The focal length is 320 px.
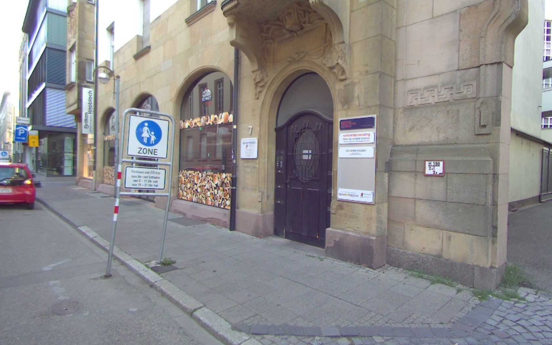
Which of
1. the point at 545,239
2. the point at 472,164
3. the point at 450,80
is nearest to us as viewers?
the point at 472,164

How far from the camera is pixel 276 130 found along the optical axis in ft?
20.9

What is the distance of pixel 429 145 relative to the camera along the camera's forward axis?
4.27 metres

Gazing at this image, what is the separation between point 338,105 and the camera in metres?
4.90

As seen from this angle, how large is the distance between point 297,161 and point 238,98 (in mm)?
1830

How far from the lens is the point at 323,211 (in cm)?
540

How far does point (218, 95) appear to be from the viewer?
11653 millimetres

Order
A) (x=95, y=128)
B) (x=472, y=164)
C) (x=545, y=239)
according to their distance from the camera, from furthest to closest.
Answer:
1. (x=95, y=128)
2. (x=545, y=239)
3. (x=472, y=164)

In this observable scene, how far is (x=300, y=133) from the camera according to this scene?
717 cm

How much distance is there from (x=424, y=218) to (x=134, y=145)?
4.15 m

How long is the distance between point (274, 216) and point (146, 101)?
7.40m

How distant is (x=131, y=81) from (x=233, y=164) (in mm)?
7205

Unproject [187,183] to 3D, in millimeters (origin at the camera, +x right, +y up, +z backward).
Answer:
(-2476, -286, -8974)

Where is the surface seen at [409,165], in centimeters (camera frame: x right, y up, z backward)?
(182, 10, -445)

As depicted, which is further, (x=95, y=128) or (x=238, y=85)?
(x=95, y=128)

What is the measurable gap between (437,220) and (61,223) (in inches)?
326

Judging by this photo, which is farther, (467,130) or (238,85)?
(238,85)

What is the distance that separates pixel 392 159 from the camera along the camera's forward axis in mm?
4622

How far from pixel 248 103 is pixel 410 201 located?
366 centimetres

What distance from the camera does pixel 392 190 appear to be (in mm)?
4640

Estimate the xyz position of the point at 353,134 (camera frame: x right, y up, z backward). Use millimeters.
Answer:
(1125, 527, -4712)

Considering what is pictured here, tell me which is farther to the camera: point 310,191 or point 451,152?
point 310,191

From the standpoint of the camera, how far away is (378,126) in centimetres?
450
